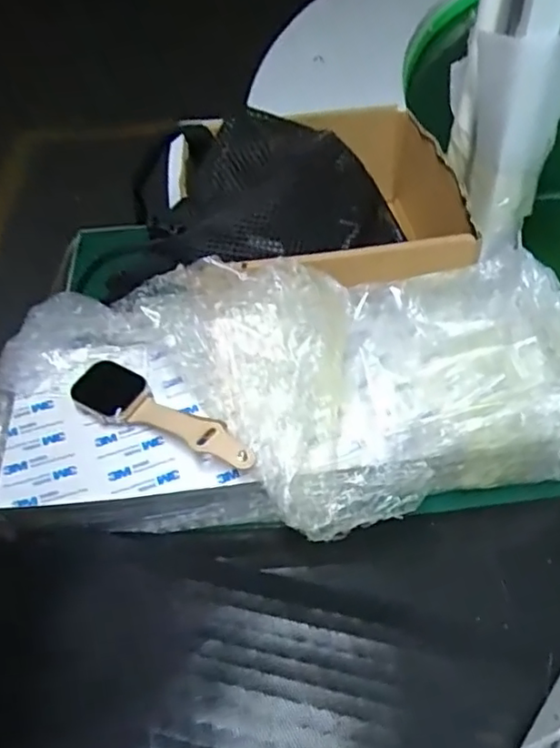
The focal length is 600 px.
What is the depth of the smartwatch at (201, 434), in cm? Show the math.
Opposite edges: (80, 377), (252, 468)
Actual size ≈ 11.6 cm
Apparent size = √((252 − 80)² + (468 − 377)²) = 195 px
Depth = focal length × actual size ÷ apparent size = 600 × 11.6 ÷ 195 = 35.7 cm
